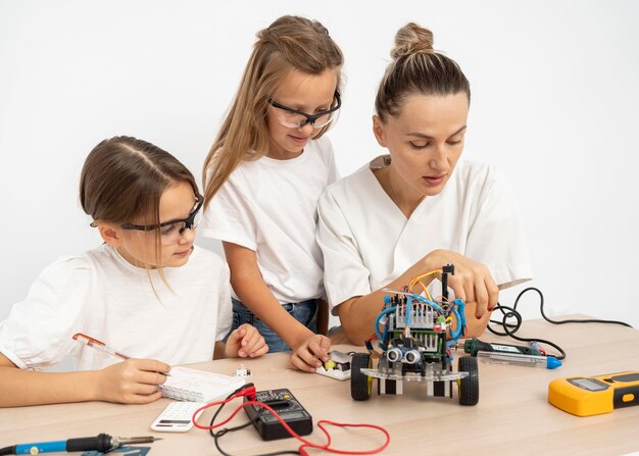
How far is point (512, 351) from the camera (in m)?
1.427
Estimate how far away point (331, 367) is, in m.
1.375
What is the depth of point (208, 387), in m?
1.290
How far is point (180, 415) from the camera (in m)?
1.145
